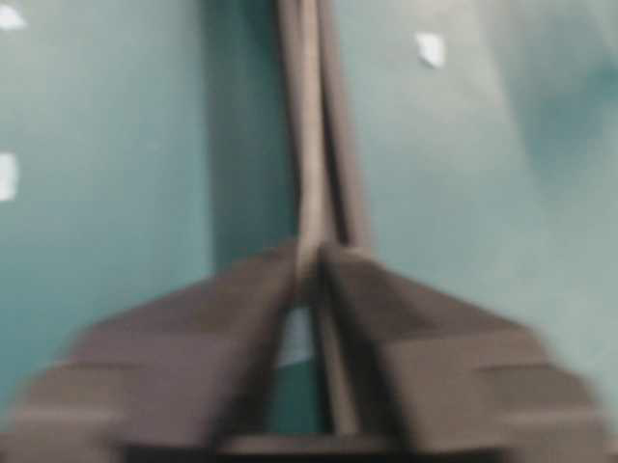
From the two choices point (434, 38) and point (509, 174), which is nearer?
point (509, 174)

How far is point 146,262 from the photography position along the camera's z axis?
0.134m

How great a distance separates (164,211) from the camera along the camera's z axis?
0.722 feet

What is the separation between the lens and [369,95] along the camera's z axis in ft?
0.863

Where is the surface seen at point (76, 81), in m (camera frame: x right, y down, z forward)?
(-0.085, -0.056, 0.235)

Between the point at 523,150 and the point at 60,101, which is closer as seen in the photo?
the point at 60,101

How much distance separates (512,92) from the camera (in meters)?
0.282

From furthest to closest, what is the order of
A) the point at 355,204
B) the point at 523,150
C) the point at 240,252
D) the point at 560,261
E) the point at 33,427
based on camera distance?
1. the point at 523,150
2. the point at 560,261
3. the point at 240,252
4. the point at 355,204
5. the point at 33,427

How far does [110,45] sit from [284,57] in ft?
0.245

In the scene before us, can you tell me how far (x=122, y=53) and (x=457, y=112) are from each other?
0.143 m

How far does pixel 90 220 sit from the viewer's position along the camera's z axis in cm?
21.3

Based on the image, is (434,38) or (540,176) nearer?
(540,176)

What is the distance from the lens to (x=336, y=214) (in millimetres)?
196

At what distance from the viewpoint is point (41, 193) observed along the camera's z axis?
0.213 m

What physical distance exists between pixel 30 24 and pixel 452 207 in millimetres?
183

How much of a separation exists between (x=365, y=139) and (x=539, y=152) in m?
0.080

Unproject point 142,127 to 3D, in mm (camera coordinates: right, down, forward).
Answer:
(-59, -38, 232)

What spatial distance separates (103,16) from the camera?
0.821ft

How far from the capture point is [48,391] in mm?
91

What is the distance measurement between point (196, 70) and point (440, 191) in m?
0.111

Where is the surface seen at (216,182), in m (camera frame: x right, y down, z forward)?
(-0.031, -0.017, 0.229)

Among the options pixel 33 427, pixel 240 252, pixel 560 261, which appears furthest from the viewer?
pixel 560 261

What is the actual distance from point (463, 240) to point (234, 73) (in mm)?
115
